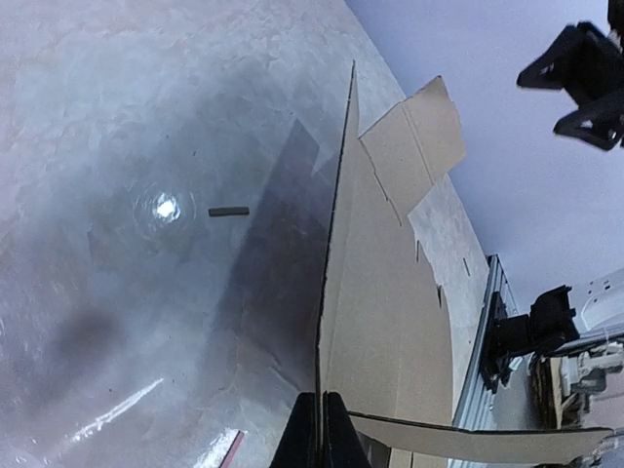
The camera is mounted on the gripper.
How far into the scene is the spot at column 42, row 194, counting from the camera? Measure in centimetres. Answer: 13.2 cm.
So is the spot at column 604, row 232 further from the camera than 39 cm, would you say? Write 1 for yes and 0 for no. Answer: 1
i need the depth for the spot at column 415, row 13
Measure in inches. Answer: 20.6 in.
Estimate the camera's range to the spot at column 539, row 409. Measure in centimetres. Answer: 62.9 cm.
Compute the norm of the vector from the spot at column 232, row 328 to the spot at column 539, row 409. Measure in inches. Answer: 32.3 in.
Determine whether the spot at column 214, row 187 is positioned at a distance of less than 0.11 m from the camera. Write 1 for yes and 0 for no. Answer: 0
